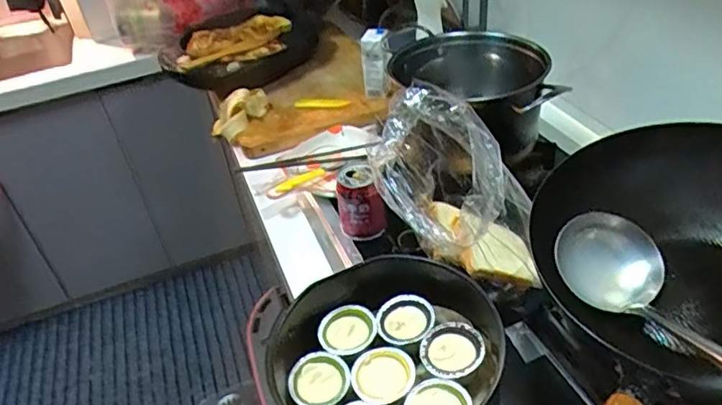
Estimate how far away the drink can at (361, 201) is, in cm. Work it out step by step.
Endpoints: (354, 162), (366, 240)
True span: about 11.0 cm
Span in pixels = sqrt((366 - 354)^2 + (240 - 162)^2) = 79 px
Focal length: about 570 px
Distance from the camera = focal length * true span / span in pixels = 570 * 11.0 / 79 = 79.4 cm
